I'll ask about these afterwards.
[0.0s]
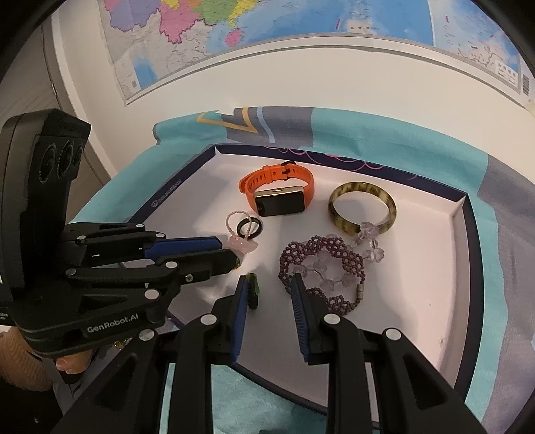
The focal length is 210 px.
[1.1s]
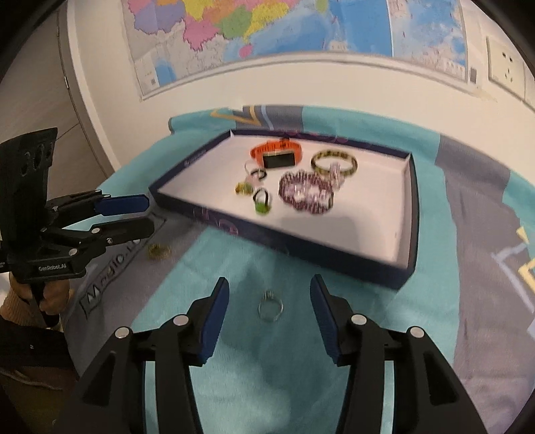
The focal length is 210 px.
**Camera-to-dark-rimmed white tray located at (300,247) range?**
About 5.9 inches.

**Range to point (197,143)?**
Approximately 16.0 inches.

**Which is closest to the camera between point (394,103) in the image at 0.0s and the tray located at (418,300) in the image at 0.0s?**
That would be the tray located at (418,300) in the image at 0.0s.

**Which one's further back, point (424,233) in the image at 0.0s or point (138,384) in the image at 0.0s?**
Point (424,233) in the image at 0.0s.

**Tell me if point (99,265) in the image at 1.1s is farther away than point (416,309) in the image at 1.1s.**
yes

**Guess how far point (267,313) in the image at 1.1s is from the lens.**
About 5.5 inches.

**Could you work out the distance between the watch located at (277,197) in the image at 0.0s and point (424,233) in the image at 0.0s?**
Close to 5.2 inches.

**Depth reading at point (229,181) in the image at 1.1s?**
It's roughly 10.2 inches from the lens.

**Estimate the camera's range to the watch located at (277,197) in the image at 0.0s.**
I'd say 6.5 inches.

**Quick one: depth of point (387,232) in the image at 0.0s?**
I'd say 5.8 inches.

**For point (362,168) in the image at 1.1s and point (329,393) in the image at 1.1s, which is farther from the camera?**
Point (362,168) in the image at 1.1s is more distant.

